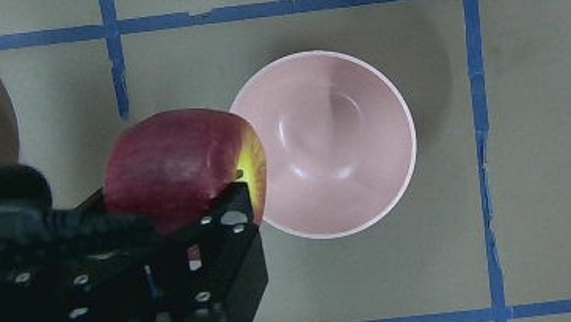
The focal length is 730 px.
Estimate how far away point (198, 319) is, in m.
0.143
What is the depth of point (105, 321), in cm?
24.6
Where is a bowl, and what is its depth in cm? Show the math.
Location: (333, 124)
Edge pixels: (303, 53), (356, 232)
Apparent size = sqrt((356 - 303)^2 + (232 - 53)^2) = 187 px
Physical size ≈ 12.0 cm
Distance from the camera = focal length * physical size / apparent size = 730 * 12.0 / 187 = 46.8 cm
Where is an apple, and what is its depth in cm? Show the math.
Location: (176, 161)
Edge pixels: (105, 179), (264, 160)
Apparent size = sqrt((264 - 105)^2 + (179 - 160)^2) = 160 px
Physical size ≈ 7.3 cm
Distance from the camera = focal length * physical size / apparent size = 730 * 7.3 / 160 = 33.3 cm
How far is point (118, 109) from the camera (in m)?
0.501
